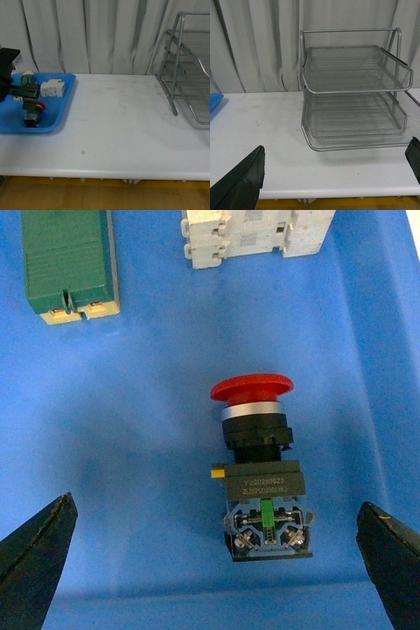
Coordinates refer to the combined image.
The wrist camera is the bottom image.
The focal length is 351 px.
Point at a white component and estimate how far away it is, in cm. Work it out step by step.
Location: (256, 234)
Edge pixels: (186, 239), (323, 239)
Size in the image = 323 - 186 = 137 px
Real size ~ 7.6 cm
Depth = focal length * real size / size in the image = 351 * 7.6 / 137 = 19.5 cm
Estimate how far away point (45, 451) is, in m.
0.189
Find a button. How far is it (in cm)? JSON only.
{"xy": [262, 481], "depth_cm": 14.4}
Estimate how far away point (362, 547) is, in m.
0.097
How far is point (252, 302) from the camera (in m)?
0.196
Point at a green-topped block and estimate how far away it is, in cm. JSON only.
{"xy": [68, 263], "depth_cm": 17.8}
